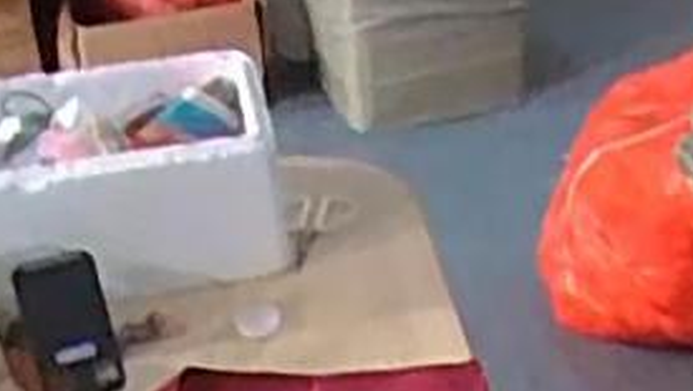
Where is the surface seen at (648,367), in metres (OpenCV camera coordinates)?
(0.518, 0.293, 2.389)

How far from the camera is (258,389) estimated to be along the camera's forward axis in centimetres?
120.3

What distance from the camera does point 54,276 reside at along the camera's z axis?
44.16 inches

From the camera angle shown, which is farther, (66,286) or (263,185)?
(263,185)

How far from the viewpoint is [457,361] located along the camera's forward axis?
1.238 m

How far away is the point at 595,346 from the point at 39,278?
148.6 cm

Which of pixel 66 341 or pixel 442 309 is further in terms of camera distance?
pixel 442 309

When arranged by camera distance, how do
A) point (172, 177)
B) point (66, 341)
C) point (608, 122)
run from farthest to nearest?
1. point (608, 122)
2. point (172, 177)
3. point (66, 341)

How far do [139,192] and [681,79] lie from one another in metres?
1.340

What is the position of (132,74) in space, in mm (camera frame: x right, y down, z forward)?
(-228, -129, 1530)

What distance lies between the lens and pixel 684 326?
234.3 cm

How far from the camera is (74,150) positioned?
1.346 meters

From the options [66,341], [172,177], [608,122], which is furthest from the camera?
[608,122]

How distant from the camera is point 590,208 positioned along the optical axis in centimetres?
244.1

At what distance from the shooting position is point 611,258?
2.375m

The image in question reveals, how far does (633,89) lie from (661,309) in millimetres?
388

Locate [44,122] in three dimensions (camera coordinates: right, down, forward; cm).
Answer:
(-29.5, -7.1, 140.1)

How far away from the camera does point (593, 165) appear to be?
2.441 meters

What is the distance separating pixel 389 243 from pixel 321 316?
0.482ft

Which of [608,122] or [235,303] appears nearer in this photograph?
[235,303]

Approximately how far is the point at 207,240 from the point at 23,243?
0.170 metres

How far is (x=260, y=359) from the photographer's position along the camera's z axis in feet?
4.087

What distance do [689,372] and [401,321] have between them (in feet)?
4.063
